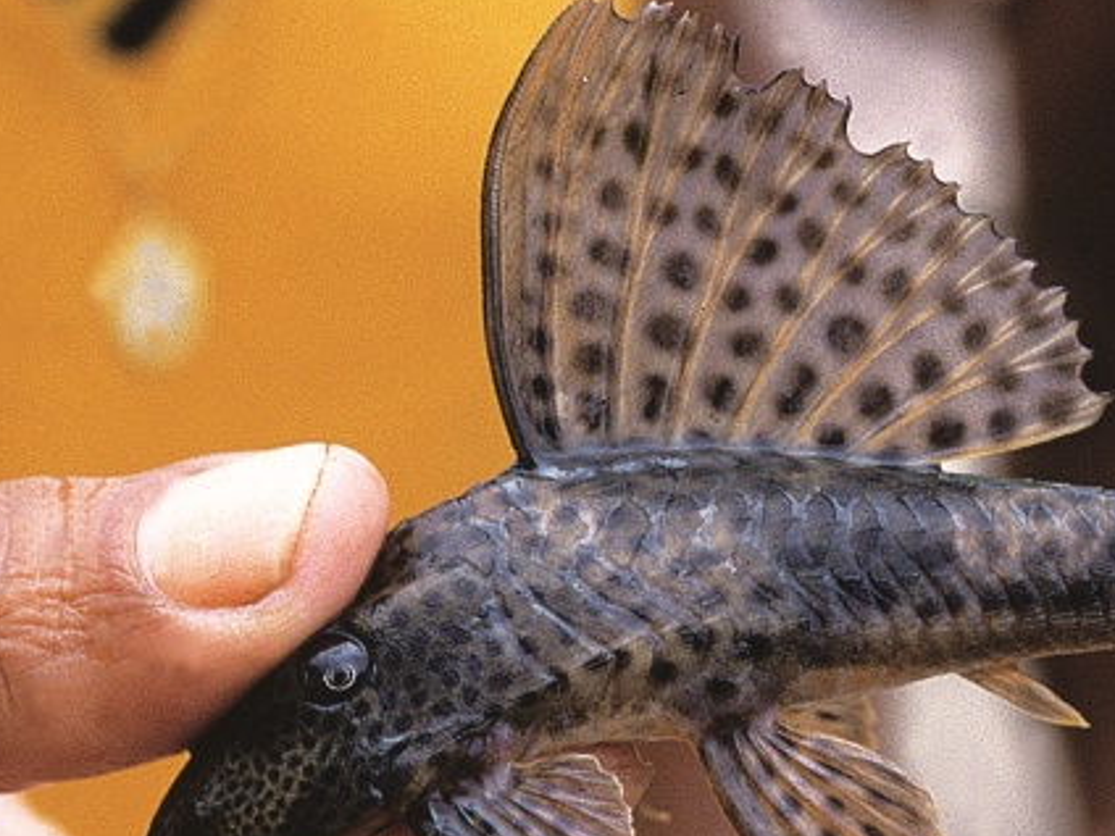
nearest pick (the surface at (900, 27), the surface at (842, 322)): The surface at (842, 322).
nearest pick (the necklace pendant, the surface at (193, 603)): The surface at (193, 603).
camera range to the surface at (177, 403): 0.433 metres.
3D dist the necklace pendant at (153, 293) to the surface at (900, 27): 0.122 metres.
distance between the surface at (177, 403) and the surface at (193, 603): 0.110 metres.
